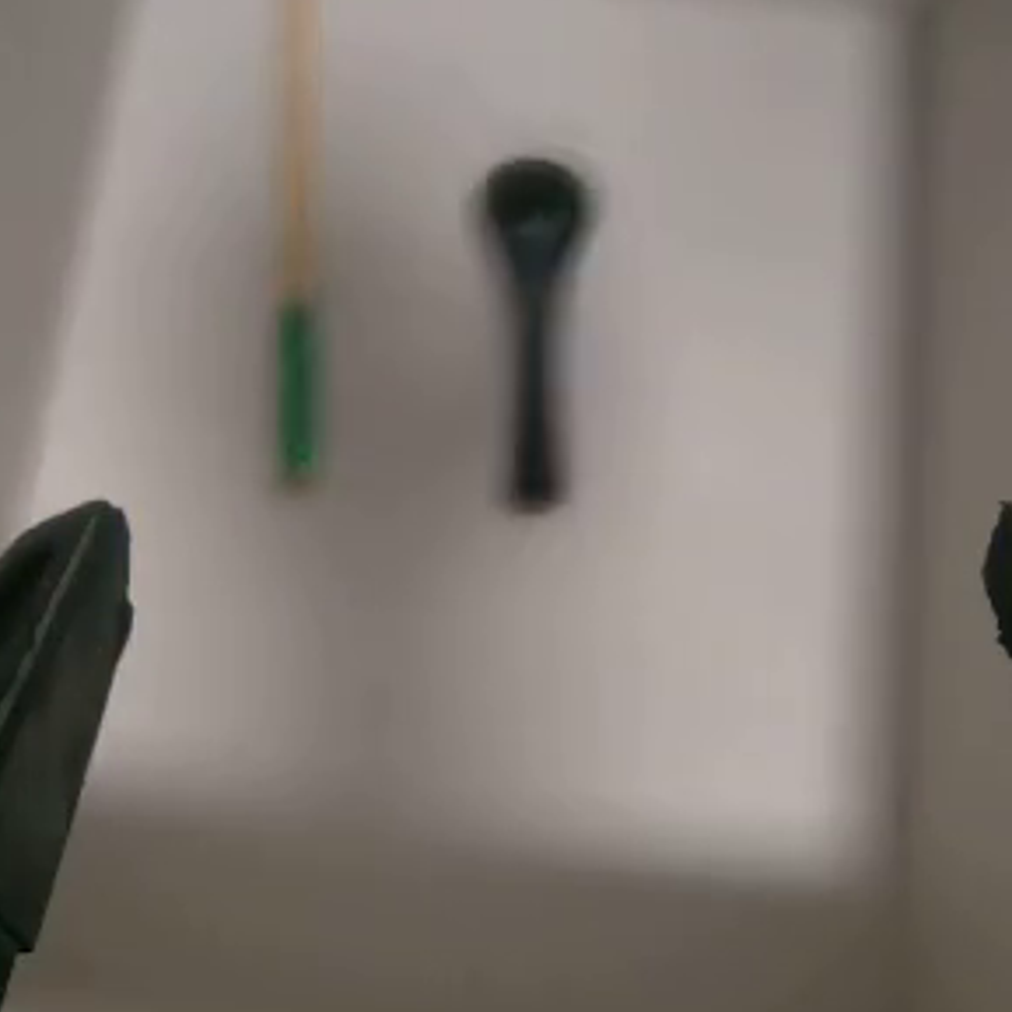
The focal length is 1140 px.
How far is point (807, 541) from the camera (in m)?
0.43
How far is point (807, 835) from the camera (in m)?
0.41
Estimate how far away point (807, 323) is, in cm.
44.7
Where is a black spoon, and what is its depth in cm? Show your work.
Location: (537, 197)
Opposite edges: (529, 158), (565, 489)
Size in the image = √((565 − 529)² + (489 − 158)²) = 333 px
Actual size ≈ 13.2 cm
Distance from the camera = focal length × actual size ÷ size in the image = 1140 × 13.2 ÷ 333 = 45.2 cm
